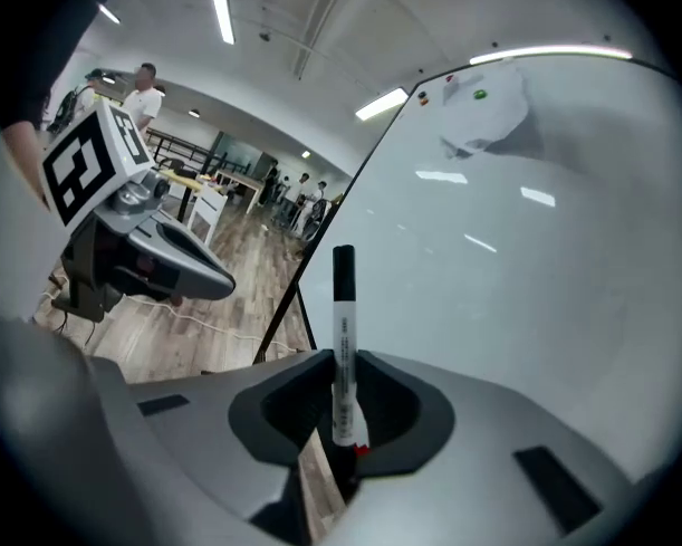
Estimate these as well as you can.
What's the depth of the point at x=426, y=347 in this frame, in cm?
about 18.6 centimetres

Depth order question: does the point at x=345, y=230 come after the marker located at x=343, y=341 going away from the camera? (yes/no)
yes

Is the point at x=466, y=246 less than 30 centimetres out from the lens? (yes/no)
yes

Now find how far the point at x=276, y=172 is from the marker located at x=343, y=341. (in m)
about 5.412 metres

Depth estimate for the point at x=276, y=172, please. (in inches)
about 167.4 inches

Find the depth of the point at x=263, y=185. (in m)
about 4.328 metres

